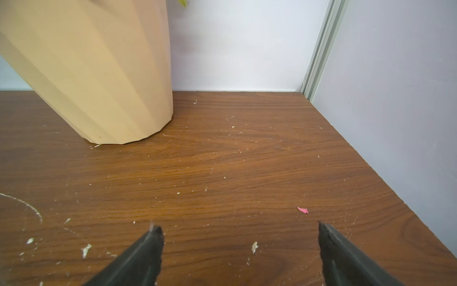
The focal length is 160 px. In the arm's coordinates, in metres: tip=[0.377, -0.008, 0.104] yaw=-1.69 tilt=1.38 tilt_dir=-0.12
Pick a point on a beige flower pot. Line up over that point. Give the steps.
Beige flower pot: pixel (88, 51)
Spot straight below the gripper: (234, 282)
Offset right in the picture ≈ -0.159 m
Offset up in the picture ≈ 0.143 m
Picture right, in the arm's axes = (cos(yaw), sin(yaw)) = (cos(-1.69), sin(-1.69)) = (-0.119, -0.993)
Picture up, in the arm's axes = (-sin(yaw), cos(yaw)) = (0.993, -0.119)
Move = offset right · picture right + offset up · picture up = -0.159 · (-0.119, -0.993) + 0.143 · (0.993, -0.119) = (0.161, 0.141) m
New position = tip + move = (0.377, -0.008) + (0.161, 0.141) = (0.538, 0.133) m
Length of the move = √(0.161² + 0.141²) = 0.214 m
Lined up to begin with (within 0.02 m)? 0.214 ≥ 0.02, so no
